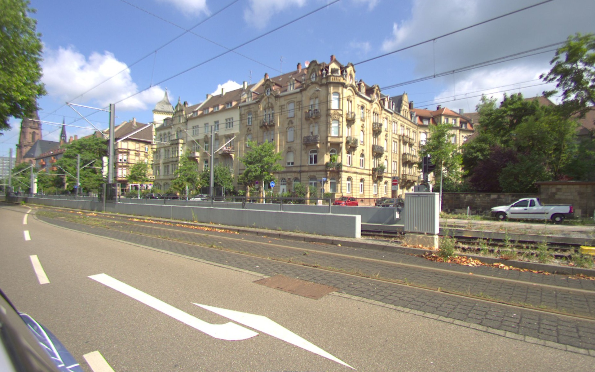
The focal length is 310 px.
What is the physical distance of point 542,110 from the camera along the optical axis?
28990 millimetres

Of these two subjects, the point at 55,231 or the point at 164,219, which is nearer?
the point at 55,231

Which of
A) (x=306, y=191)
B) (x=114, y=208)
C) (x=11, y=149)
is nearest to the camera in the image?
(x=114, y=208)

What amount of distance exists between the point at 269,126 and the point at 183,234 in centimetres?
3916

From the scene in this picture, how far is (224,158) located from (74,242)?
47.6 m

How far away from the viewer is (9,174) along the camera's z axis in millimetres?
41835

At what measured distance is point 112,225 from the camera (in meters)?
13.3

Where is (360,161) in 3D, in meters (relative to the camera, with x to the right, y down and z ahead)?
(10.22, -3.46, 46.81)

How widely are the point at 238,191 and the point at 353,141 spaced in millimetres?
17738

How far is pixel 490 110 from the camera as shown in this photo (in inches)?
1299

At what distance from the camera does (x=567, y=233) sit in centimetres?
1176

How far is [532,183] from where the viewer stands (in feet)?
80.0

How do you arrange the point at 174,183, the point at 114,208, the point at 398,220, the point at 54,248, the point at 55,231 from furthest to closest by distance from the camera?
the point at 174,183
the point at 114,208
the point at 398,220
the point at 55,231
the point at 54,248

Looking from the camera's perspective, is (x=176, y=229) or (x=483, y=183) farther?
(x=483, y=183)

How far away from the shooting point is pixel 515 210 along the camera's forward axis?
2013cm

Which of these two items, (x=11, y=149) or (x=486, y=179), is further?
(x=11, y=149)

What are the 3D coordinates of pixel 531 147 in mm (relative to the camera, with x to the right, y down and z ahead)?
(19741, -3063, 25639)

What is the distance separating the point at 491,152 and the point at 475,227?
1868 cm

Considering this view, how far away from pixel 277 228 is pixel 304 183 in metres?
33.1

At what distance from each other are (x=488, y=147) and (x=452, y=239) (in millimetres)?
27307

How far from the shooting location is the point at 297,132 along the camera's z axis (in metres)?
44.8

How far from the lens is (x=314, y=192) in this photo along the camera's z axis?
3733 cm

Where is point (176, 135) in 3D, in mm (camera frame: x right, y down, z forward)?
(-24714, -10141, 65780)
